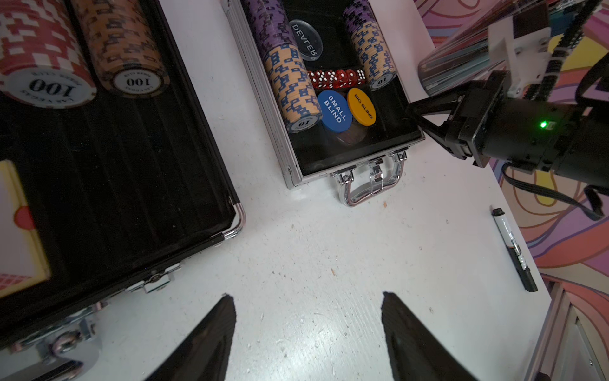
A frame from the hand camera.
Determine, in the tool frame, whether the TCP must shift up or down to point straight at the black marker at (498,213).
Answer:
Down
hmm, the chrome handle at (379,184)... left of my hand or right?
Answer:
Right
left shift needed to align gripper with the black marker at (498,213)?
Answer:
Nope
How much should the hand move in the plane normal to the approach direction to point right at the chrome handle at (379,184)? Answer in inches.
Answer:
Right: 3.5in and down: 1.0in
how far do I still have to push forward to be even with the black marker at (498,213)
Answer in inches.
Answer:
10.0in
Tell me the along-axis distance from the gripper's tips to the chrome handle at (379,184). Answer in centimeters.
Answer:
16.9cm
